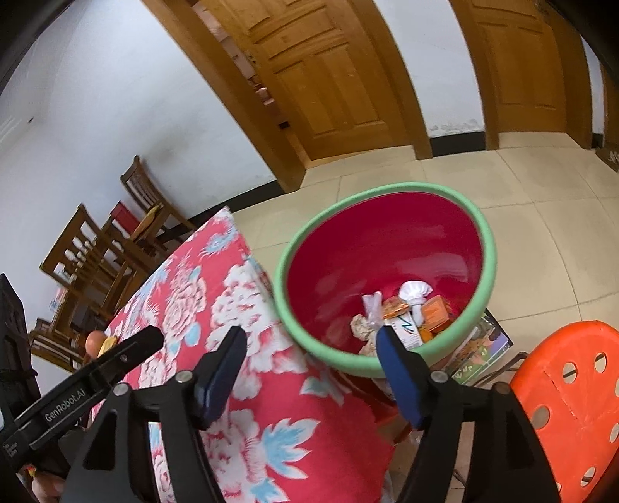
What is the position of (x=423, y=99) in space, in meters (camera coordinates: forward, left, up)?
(0.864, -0.567, 0.850)

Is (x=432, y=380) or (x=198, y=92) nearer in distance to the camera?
(x=432, y=380)

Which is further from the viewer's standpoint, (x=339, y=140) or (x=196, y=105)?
(x=339, y=140)

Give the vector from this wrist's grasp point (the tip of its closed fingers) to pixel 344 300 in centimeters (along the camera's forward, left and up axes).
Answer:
(28.4, -6.0, -1.9)

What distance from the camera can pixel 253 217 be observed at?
1.60m

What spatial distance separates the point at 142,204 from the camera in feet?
5.58

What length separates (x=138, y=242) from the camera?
56.99 inches

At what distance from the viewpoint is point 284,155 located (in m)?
1.43

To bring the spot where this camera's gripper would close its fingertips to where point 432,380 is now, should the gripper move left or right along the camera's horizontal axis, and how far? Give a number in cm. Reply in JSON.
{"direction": "right", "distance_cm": 4.3}

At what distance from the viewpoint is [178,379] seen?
0.07 metres

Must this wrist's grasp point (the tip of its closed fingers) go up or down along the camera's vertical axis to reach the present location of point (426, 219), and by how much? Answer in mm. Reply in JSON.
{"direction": "up", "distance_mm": 106}

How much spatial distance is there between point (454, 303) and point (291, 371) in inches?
12.68

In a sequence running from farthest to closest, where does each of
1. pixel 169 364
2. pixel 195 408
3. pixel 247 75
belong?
pixel 247 75
pixel 169 364
pixel 195 408

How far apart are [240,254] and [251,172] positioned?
135.8cm

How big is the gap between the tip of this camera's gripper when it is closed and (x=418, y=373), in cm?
6.6

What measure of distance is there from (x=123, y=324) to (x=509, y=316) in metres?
1.08

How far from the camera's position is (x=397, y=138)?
128.2 centimetres

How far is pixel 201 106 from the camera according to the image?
1.08 m

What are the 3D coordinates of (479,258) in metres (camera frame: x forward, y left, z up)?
(0.199, -0.174, 0.011)

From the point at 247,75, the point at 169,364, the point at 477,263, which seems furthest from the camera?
the point at 247,75

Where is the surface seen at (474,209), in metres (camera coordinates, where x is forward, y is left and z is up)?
(0.199, -0.172, 0.062)

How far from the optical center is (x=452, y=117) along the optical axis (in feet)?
2.92

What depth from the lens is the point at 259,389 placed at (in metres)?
0.19

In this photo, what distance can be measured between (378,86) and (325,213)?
4.109 feet

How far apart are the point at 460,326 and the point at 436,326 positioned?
21.7 centimetres

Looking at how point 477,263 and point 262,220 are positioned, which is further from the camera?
point 262,220

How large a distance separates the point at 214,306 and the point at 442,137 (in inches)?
52.95
